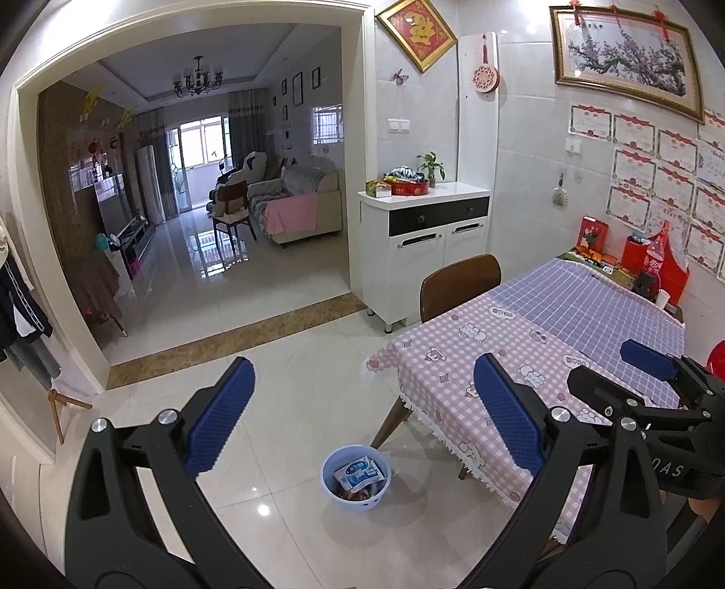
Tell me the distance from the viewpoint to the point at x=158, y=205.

Depth: 4.40m.

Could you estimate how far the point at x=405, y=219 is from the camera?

The point at x=405, y=219 sits about 1.49m away.

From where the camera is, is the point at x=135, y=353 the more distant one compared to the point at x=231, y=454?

yes

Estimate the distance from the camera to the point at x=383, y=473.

Estimated at 0.85m.

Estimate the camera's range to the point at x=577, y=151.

Its depth is about 1.12m.

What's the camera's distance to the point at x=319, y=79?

It's 2.90m away.

